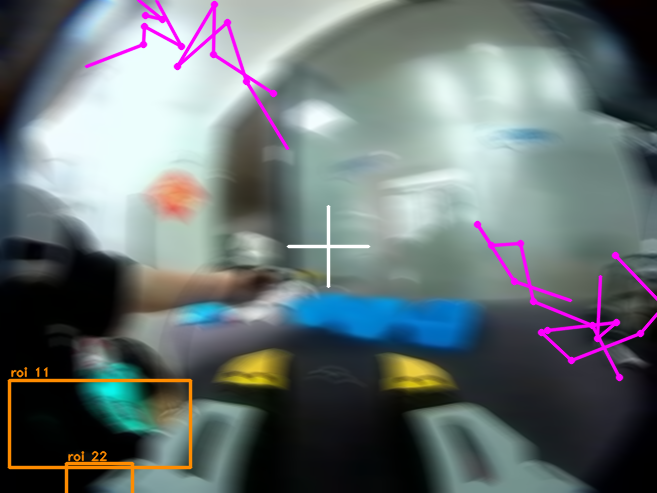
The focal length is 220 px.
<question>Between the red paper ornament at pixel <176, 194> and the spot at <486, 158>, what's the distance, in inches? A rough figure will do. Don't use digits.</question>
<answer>seventy-eight inches</answer>
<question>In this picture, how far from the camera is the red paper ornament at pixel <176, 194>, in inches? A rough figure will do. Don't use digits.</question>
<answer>fifty-three inches</answer>
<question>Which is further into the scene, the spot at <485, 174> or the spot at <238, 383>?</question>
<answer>the spot at <485, 174></answer>
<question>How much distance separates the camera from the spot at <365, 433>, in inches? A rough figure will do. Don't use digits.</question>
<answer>seven inches</answer>
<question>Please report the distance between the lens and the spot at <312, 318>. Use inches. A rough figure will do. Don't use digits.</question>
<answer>twenty-one inches</answer>
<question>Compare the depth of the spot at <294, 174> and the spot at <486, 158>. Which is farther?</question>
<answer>the spot at <294, 174></answer>
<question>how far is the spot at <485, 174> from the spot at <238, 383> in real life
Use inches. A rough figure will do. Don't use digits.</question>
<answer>thirty inches</answer>
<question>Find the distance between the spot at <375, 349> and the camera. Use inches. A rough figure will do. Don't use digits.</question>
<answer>fifteen inches</answer>
